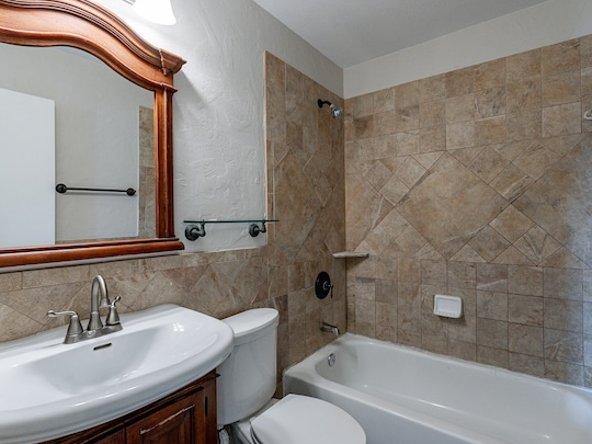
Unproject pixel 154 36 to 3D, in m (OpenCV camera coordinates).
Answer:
(-0.60, -0.78, 1.37)

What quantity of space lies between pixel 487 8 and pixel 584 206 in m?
1.28

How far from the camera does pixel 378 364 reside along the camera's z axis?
228 cm

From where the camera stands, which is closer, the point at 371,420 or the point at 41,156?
the point at 41,156

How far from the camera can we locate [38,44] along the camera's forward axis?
3.59 ft

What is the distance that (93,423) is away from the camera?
702mm

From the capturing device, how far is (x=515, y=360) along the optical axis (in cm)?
184

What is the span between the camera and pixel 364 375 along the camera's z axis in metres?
2.30

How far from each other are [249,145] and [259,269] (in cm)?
69

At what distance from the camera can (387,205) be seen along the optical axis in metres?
2.32

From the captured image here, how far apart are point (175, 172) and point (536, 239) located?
1.99 meters

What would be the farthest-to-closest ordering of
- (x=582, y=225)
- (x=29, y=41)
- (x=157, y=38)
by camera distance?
(x=582, y=225)
(x=157, y=38)
(x=29, y=41)

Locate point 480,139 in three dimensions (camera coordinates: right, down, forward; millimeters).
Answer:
(1179, -524, 1924)

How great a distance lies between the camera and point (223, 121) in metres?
1.62

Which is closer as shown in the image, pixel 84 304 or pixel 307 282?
pixel 84 304

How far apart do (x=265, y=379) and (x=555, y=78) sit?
225 centimetres

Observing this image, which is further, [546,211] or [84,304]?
[546,211]

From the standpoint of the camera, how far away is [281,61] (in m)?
1.95

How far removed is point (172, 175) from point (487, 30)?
81.7 inches

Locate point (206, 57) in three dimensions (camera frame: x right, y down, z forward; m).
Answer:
(-0.43, -0.80, 1.56)

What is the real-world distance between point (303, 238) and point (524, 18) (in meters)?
1.89

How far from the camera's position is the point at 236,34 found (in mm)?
1702

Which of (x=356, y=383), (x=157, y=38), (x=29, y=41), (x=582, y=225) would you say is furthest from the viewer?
(x=356, y=383)
